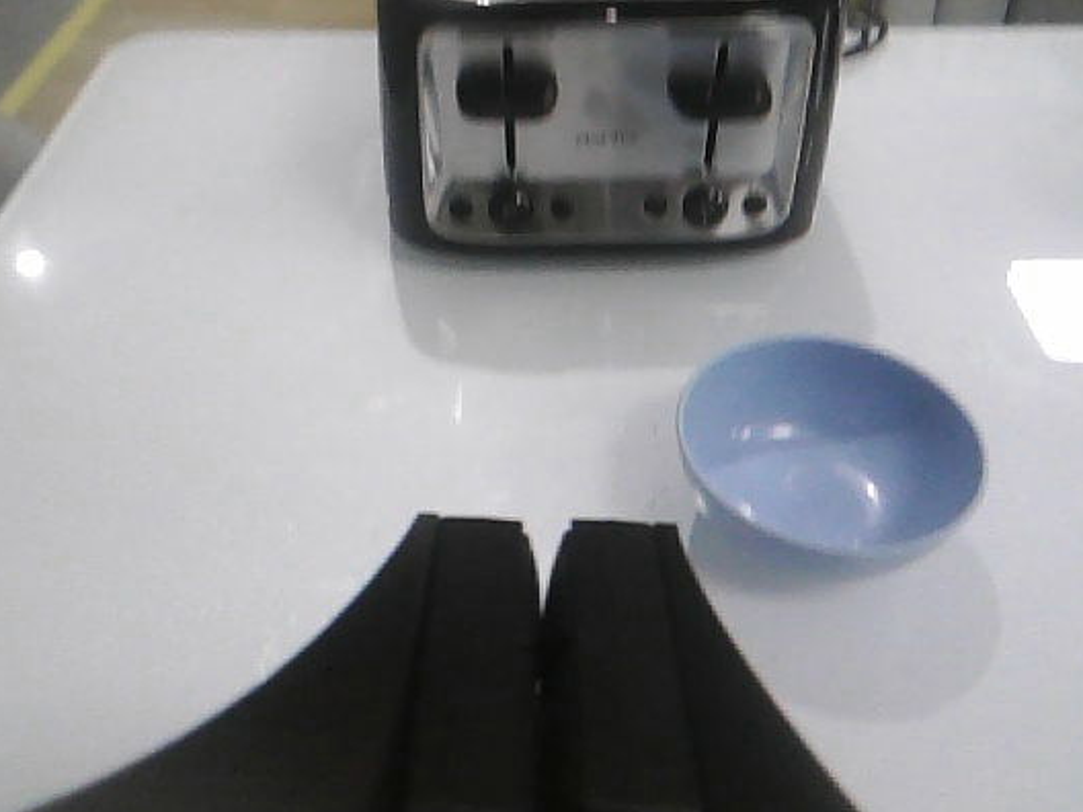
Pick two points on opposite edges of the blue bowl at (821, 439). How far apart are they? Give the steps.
True size ≈ 13.4 cm
Edge pixels: (677, 418), (981, 479)
Size in the image = √((981 − 677)² + (479 − 418)²) = 310 px
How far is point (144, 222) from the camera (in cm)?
67.0
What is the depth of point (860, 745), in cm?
40.5
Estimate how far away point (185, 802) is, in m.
0.07
